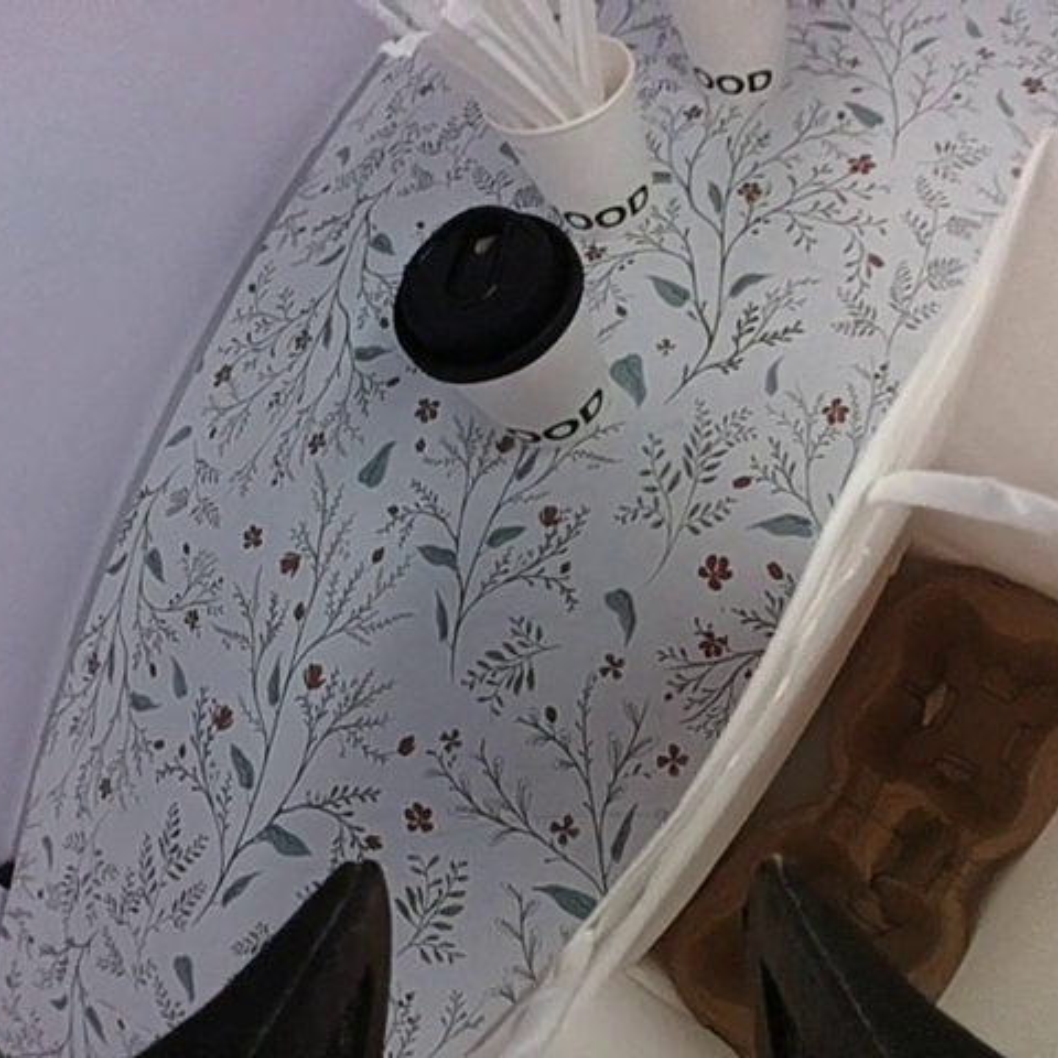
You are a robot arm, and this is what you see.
Do you know how wide the black plastic lid @ (492, 287) is? Give it in cm. Roughly is fine. Leave out the unit. Answer: 9
From this vantage point, how far off is the brown cup carrier @ (966, 706)? Give it in cm. Roughly is fine. Leave out the unit. Answer: 29
